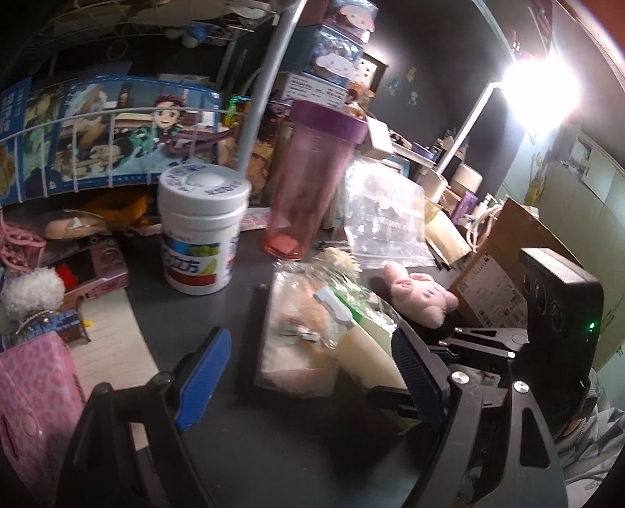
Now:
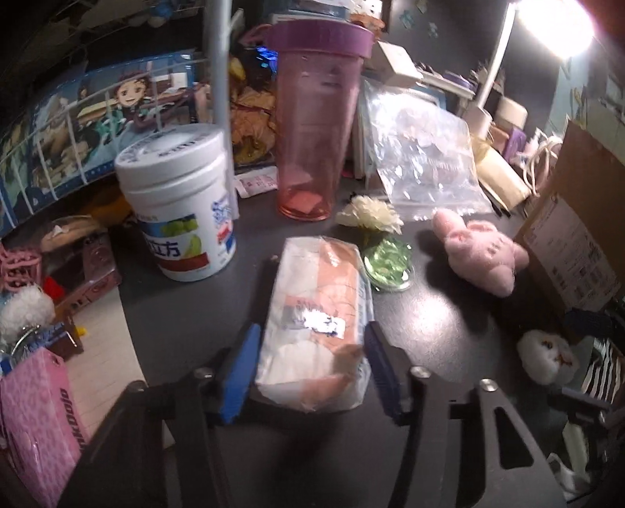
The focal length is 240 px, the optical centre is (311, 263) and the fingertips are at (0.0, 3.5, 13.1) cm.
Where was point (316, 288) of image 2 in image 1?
[300, 310]
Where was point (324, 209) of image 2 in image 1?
[298, 252]
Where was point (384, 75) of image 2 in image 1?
[364, 147]
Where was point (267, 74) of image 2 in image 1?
[272, 129]
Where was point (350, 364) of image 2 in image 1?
[327, 364]
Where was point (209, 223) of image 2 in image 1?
[226, 252]
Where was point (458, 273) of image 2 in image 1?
[399, 310]
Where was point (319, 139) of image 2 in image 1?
[309, 199]
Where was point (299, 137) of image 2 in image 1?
[294, 195]
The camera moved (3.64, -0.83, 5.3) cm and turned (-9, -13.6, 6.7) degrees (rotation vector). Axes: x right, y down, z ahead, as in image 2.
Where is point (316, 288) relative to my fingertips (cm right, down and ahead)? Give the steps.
Same point in image 1: (300, 310)
Lens distortion: small
With the camera's turn undone = (300, 310) rotated by (9, 13.6, -6.7) degrees = (361, 270)
Parallax in x = 361 - 316 = 45 px
Pixels from centre = 361 - 311 = 50 px
Depth = (focal length · move right - pixels from centre · move ahead) / parallax = (240 · 3.64 - 50 · 5.3) / 45 = (873.6 - 265) / 45 = 608.6 / 45 = 13.5 cm
Right of the camera = (x - centre x) · depth / focal length = (316 - 311) · 13.5 / 240 = 0.3 cm
Down from the camera = (y - centre y) · depth / focal length = (288 - 263) · 13.5 / 240 = 1.4 cm
From the fingertips = (right, down, depth) - fingertips = (0.3, 1.4, 13.5) - (0.0, 3.5, 13.1) = (0.3, -2.1, 0.4) cm
Between the fingers? no
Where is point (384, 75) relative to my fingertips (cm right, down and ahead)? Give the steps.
Same point in image 1: (364, 147)
Lens distortion: too large to triangulate
Depth by eye ≈ 19.6 cm
Right of the camera ≈ 8.1 cm
Down from the camera ≈ -20.9 cm
From the fingertips = (right, down, depth) - fingertips = (8.1, -20.9, 19.6) - (0.0, 3.5, 13.1) = (8.1, -24.4, 6.5) cm
Between the fingers? no
